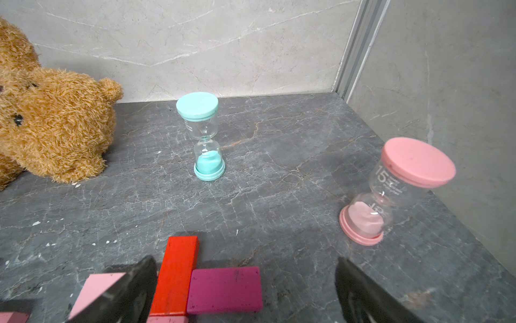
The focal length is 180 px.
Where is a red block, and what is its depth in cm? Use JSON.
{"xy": [177, 274], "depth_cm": 15.7}
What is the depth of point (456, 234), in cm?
19.8
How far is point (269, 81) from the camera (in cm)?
43.0
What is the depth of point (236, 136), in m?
0.310
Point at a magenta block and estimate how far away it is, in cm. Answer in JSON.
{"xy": [224, 289], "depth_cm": 15.0}
